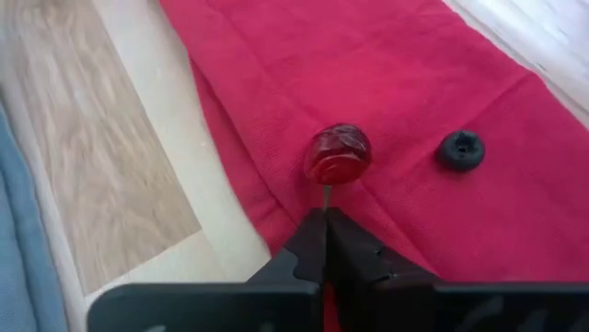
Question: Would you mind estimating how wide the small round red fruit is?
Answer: 22 millimeters

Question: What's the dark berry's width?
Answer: 14 millimeters

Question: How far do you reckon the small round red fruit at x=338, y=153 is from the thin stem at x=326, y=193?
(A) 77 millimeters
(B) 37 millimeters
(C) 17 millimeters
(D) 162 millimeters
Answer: (C)

